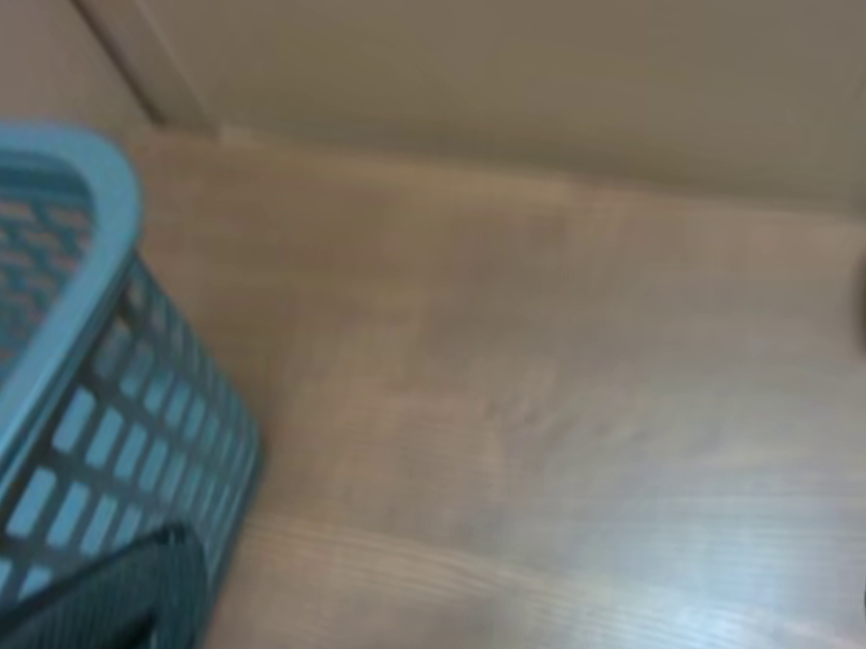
By how much, and which way, is the basket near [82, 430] off to the side of the gripper in inches? Answer in a sentence.
Answer:
I'd say 8 in to the left.
Would moving the gripper 15 in in its pointing direction leave it still before the basket?
Answer:
no
